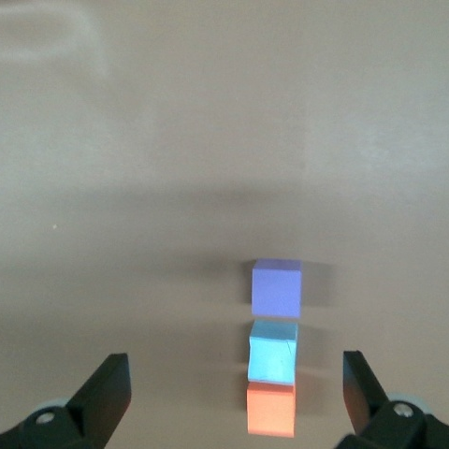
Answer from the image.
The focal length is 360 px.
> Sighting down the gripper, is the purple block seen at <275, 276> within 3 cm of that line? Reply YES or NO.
NO
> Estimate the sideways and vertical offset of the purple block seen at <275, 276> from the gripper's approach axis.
right by 3.2 cm / down by 3.6 cm
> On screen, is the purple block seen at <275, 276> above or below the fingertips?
above
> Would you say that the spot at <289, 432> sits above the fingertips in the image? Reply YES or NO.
NO
